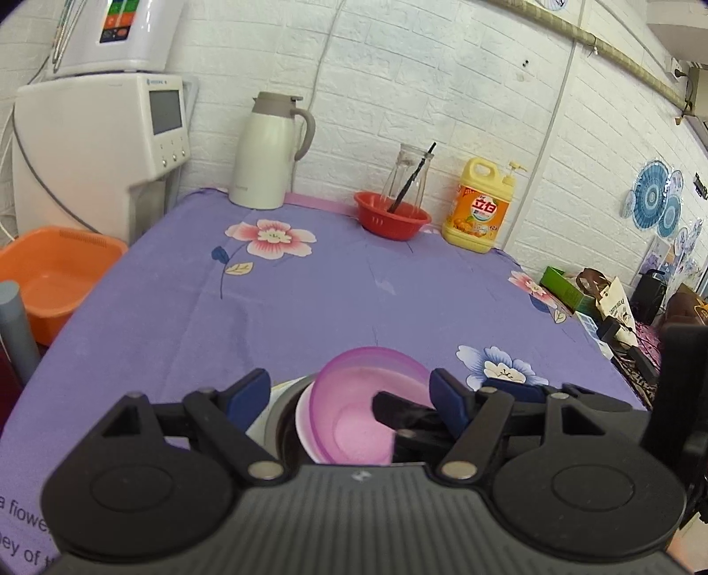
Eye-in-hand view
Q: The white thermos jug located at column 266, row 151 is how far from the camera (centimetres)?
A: 61.1 cm.
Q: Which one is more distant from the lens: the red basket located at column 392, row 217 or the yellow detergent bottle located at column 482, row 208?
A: The yellow detergent bottle.
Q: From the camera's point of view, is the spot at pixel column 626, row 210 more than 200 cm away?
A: Nope.
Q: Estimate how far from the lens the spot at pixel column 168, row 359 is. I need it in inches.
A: 10.6 in.
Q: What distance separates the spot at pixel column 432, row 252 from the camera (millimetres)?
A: 725 mm.
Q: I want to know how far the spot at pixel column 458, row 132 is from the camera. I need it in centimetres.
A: 77.1 cm.
